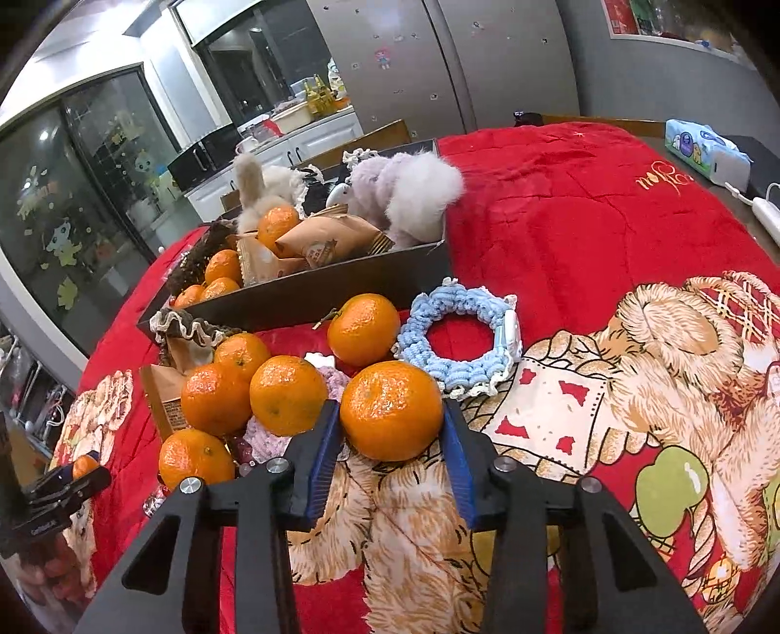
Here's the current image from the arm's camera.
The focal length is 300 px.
farther item, the dark box at (312,293) vs the tangerine at (391,411)	the dark box
the tangerine at (391,411) real width	0.038 m
the blue scrunchie at (458,337) ↔ the tangerine at (391,411) distance	0.064 m
